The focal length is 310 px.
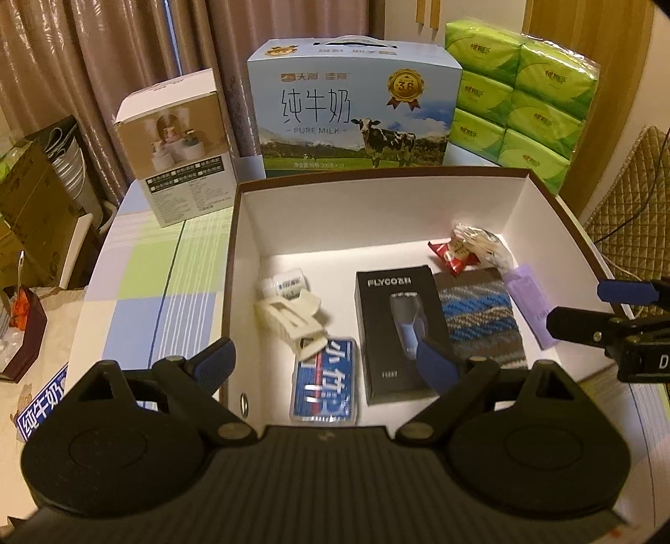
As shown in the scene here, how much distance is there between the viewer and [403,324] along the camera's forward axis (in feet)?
0.892

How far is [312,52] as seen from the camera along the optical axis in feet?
1.060

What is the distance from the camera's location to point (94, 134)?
0.997 meters

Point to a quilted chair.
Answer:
(628, 201)

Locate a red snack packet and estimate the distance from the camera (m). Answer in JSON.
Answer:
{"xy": [454, 257], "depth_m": 0.334}

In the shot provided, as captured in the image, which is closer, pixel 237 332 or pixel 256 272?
pixel 237 332

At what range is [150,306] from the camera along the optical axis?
1.115 feet

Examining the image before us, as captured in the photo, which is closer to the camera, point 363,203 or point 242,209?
point 242,209

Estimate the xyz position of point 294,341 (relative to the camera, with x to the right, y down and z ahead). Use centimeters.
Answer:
(-2.8, 6.5, 26.5)

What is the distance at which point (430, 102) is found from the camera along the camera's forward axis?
13.70 inches

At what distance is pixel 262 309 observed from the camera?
30.4 cm

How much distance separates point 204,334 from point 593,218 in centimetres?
101.8

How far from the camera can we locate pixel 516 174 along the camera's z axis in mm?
311

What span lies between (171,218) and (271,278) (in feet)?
0.670

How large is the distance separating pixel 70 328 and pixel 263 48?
0.782 meters

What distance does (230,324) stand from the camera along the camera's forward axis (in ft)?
0.682

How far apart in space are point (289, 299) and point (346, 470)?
0.284 m

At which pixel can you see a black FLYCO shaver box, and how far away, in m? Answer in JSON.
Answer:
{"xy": [396, 330], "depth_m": 0.269}

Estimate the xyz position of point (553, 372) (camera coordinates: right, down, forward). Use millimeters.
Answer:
(70, 32, 73)

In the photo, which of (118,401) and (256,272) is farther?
(256,272)

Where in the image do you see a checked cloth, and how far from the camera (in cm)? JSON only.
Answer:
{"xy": [154, 285], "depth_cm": 36.0}

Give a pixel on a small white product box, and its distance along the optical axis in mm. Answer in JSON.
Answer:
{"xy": [180, 146], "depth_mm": 338}

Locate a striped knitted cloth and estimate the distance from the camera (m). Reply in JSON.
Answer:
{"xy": [481, 317], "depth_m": 0.296}
